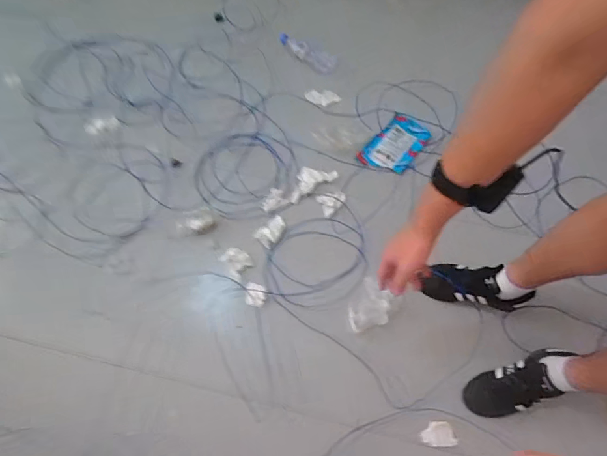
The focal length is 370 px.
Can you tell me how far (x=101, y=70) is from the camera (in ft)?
4.353

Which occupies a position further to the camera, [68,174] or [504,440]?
[68,174]

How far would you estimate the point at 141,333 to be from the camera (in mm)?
957

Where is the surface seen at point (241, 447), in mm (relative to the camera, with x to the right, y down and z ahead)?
(-141, 501, 852)

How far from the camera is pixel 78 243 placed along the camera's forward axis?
1.053 meters

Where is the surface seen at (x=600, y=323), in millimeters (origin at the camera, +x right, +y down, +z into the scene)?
(796, 255, 998)

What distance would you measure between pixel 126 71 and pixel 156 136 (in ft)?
1.177

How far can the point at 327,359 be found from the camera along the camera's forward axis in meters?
0.965

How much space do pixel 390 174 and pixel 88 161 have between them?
984mm

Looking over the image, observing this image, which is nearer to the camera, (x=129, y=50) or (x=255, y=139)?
(x=255, y=139)

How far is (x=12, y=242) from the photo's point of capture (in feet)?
3.536

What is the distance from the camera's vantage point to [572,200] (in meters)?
1.190

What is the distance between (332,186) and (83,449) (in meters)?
0.919

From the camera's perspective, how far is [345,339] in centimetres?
98.2

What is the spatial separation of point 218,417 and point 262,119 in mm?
893

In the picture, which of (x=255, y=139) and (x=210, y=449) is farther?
(x=255, y=139)

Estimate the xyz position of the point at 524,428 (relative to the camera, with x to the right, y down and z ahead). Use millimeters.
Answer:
(522, 475, 881)

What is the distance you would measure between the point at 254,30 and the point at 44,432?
138.1 centimetres

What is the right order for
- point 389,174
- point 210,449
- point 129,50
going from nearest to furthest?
point 210,449
point 389,174
point 129,50

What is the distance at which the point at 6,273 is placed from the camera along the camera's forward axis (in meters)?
1.036

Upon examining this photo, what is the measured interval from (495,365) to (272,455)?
603mm

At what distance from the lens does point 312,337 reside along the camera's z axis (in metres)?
0.984

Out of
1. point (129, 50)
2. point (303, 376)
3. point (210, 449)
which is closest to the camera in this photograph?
point (210, 449)
